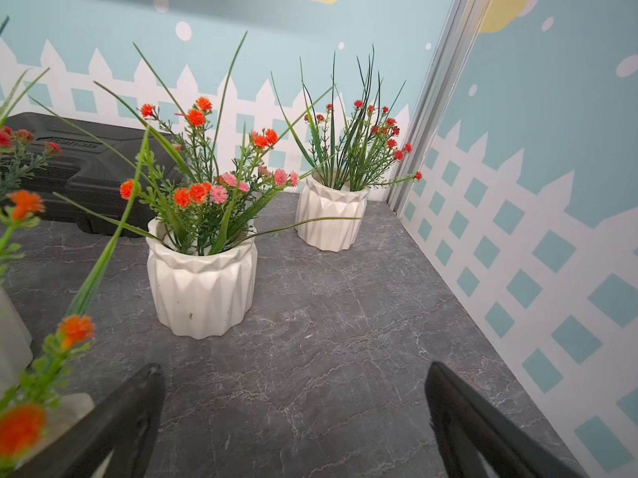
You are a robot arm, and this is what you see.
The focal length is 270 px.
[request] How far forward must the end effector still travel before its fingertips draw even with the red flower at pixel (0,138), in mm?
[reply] 75 millimetres
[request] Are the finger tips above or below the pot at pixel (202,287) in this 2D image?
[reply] below
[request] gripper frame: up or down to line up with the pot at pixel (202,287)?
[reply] down
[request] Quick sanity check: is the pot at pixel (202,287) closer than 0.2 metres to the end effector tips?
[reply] yes
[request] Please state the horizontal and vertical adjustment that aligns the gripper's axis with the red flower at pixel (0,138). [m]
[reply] 0.149 metres to the left, 0.068 metres up
